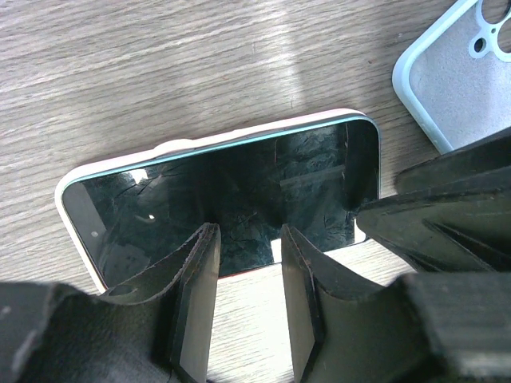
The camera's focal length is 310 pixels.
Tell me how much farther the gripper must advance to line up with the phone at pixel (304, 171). Close to 21 millimeters.
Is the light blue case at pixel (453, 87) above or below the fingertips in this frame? In the frame, the light blue case at pixel (453, 87) is above the fingertips.
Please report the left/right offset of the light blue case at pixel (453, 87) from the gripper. My estimate is 102 millimeters right.
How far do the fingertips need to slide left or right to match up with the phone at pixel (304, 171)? 26 millimeters right.
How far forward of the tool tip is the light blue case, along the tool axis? 58 millimeters from the fingertips.
